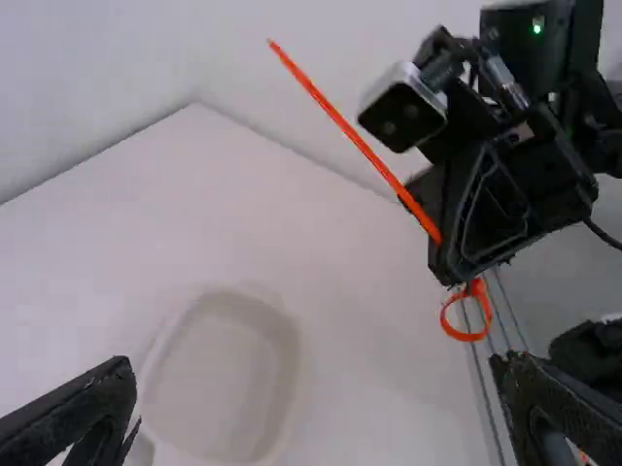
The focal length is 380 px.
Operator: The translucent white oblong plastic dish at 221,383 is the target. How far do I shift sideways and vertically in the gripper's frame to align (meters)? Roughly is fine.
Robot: 0.10 left, 0.24 down
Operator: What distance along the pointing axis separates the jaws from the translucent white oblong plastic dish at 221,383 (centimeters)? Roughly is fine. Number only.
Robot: 21
